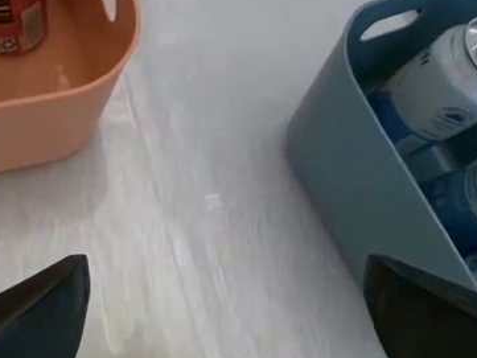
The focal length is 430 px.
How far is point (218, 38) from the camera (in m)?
0.39
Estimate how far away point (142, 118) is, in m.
0.34
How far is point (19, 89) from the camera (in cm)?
32.1
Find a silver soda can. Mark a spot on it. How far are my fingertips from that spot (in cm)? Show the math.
Where the fingertips would meet: at (235, 283), depth ≈ 10.9 cm
Silver soda can: at (456, 83), depth ≈ 28.1 cm
Ahead = object depth - fingertip depth = 28.1 - 10.9 = 17.2 cm
Right of the fingertips ≈ 16.3 cm
Down from the fingertips ≈ -10.2 cm
Total distance = sqrt(ahead^2 + right^2 + down^2) = sqrt(17.2^2 + 16.3^2 + (-10.2)^2) = 25.8 cm
